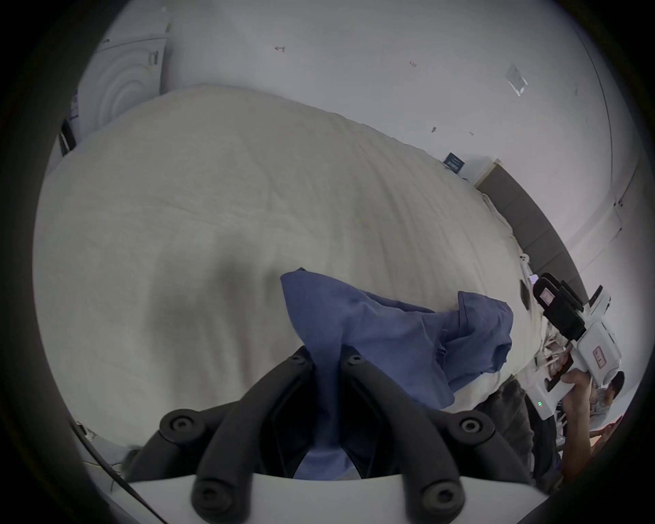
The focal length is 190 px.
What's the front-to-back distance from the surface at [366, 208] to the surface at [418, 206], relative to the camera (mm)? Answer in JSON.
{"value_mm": 100}
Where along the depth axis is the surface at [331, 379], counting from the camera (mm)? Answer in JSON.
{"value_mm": 89}
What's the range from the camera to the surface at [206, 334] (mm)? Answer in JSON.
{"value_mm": 144}
